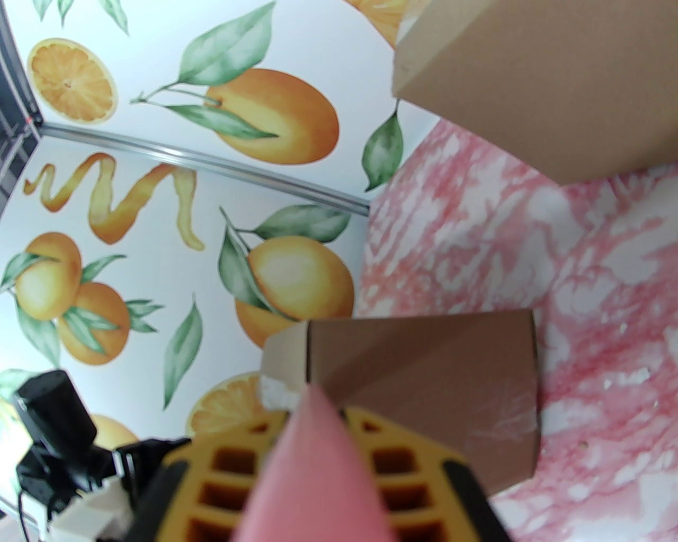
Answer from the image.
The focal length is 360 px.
Tell me how far into the scene pixel [42, 180] sits, measured from the camera. Give it in millimetres.
682
What's the depth to pixel [218, 413]? Give it in millimetres.
650
So is pixel [286, 204] further from the camera than 1000 mm, would you say?
no
How much farther from the viewer is pixel [248, 181] than pixel [157, 455]? Give it in millimetres.
630
